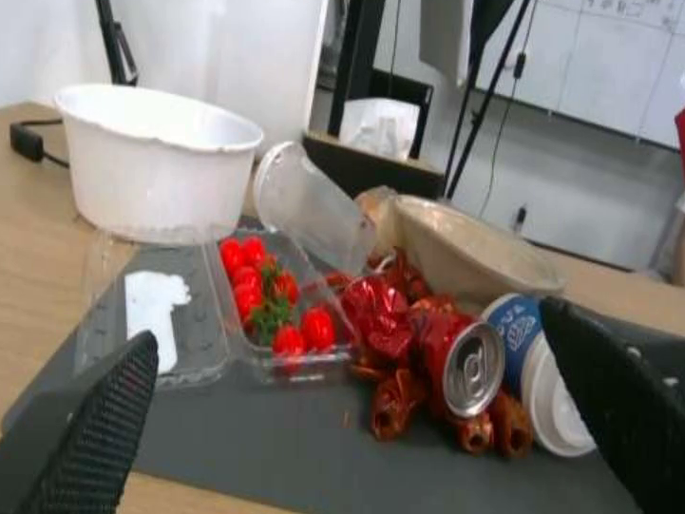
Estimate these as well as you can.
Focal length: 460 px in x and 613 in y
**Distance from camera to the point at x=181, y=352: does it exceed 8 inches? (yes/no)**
Yes.

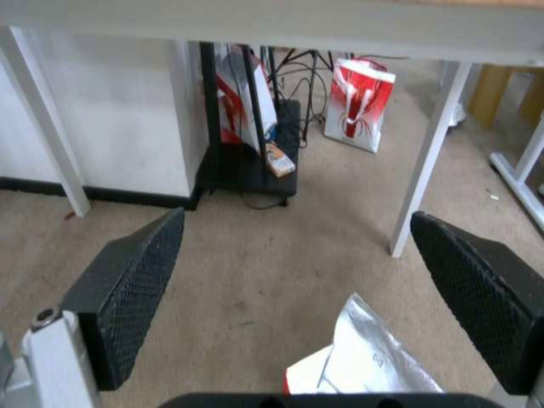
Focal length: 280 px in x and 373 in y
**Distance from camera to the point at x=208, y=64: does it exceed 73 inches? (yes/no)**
No.

